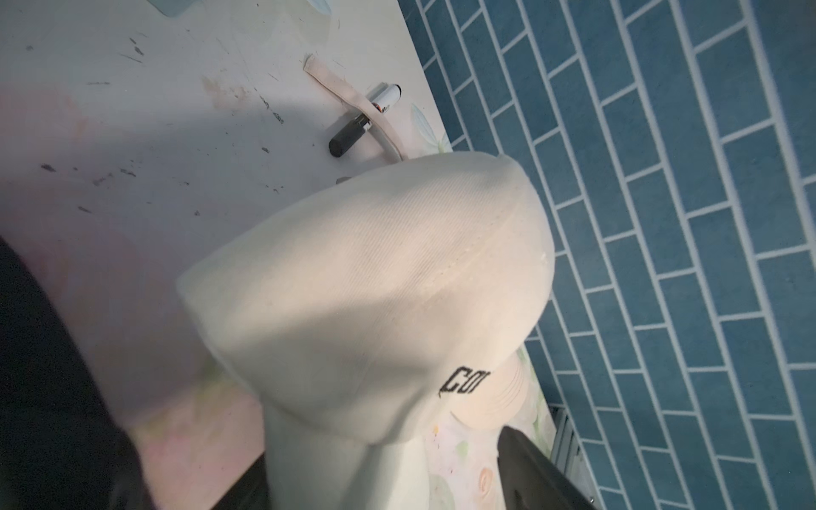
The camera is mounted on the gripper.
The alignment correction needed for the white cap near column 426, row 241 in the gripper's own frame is 9 mm right and 56 mm up.
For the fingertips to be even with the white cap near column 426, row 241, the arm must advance 23 mm.
